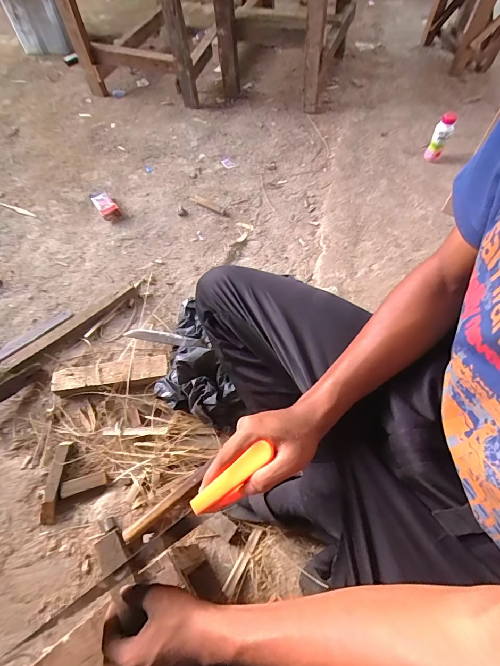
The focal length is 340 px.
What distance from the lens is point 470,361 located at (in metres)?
0.288

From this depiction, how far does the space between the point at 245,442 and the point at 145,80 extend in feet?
5.686

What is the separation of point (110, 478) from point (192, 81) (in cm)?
143.3

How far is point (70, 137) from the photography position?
1.321 metres

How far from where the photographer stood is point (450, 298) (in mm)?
396

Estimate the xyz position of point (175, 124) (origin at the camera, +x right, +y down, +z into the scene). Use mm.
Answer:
(-292, -815, 1335)

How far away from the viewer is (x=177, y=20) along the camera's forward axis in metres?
1.248

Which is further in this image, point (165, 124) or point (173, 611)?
point (165, 124)

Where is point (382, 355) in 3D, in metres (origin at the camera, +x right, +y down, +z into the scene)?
(0.155, 0.027, 0.399)

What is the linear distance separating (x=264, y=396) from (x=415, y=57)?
1.835 metres

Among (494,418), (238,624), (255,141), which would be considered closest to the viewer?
(494,418)

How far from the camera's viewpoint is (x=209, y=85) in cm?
147.4

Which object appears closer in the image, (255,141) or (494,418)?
(494,418)

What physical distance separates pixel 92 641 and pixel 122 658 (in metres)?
0.083

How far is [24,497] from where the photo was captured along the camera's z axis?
66.4cm

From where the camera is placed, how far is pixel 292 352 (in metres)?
0.494

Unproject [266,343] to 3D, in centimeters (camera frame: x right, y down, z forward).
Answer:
(2.6, 1.7, 53.4)

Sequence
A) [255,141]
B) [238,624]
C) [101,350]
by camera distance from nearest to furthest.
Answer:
[238,624] → [101,350] → [255,141]

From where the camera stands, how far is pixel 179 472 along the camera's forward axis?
0.675 meters

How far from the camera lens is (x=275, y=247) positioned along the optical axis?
1.034m

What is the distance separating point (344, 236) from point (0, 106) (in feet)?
4.988

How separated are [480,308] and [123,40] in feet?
6.049
